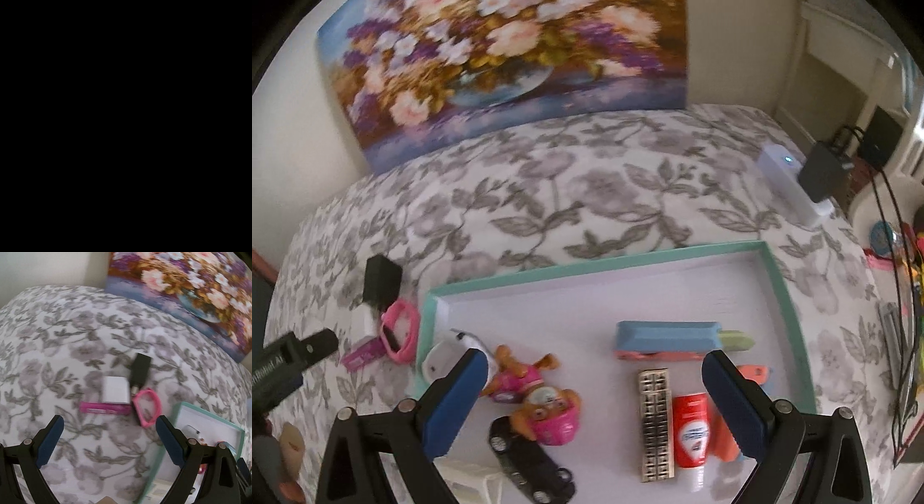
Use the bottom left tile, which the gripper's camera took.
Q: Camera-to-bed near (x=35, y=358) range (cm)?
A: 23.0
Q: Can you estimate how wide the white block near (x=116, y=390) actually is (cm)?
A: 4.4
